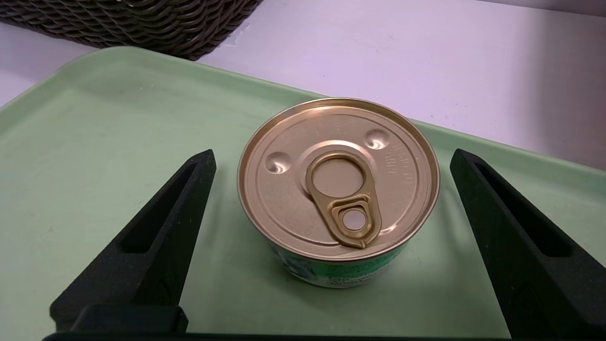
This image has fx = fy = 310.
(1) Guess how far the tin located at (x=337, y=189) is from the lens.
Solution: ~10 cm
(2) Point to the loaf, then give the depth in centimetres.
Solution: loaf not found
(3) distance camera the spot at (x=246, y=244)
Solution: ~13 cm
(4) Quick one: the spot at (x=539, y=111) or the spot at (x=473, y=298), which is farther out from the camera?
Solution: the spot at (x=539, y=111)
